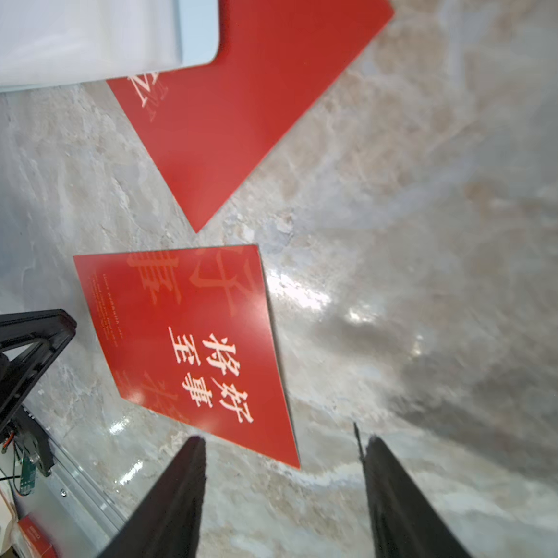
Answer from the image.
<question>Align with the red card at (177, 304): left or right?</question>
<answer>Left.</answer>
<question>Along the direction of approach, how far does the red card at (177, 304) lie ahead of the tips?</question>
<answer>Around 6.8 cm.</answer>
